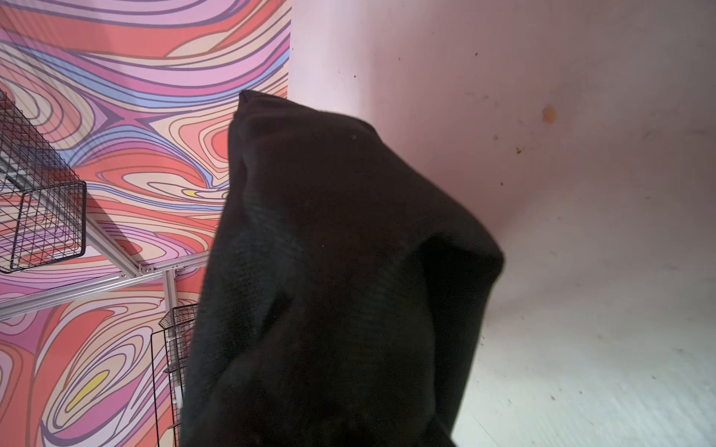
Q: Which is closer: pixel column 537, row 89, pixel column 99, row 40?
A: pixel column 537, row 89
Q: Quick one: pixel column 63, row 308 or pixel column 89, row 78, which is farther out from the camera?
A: pixel column 63, row 308
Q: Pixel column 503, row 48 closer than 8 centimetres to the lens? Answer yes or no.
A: No.
